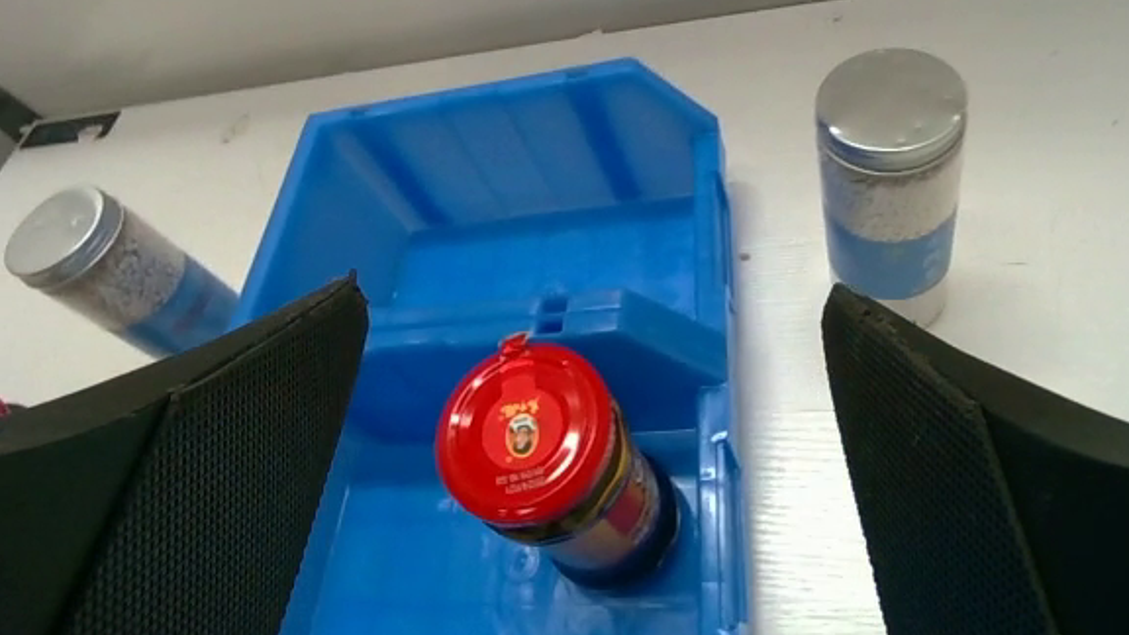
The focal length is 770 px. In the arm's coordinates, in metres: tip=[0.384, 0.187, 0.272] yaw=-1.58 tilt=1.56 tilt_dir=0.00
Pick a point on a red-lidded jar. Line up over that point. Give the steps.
Red-lidded jar: at (538, 455)
Spot straight below the gripper: (769, 599)
Gap right in the image ~ -0.058 m
Gap up in the image ~ 0.019 m
Image right, in the arm's axes = (cos(yaw), sin(yaw)) = (cos(-1.58), sin(-1.58)) = (-0.009, -1.000)
Image up, in the arm's axes = (-sin(yaw), cos(yaw)) = (1.000, -0.009)
Move = gap right * image right + gap up * image up = -0.058 * (-0.009, -1.000) + 0.019 * (1.000, -0.009) = (0.020, 0.058) m
Goal = tip + move = (0.384, 0.187) + (0.020, 0.058) = (0.404, 0.245) m
Length of the move = sqrt(0.020**2 + 0.058**2) = 0.061 m
Lined up before the move (within 0.02 m)? 0.061 >= 0.02, so no
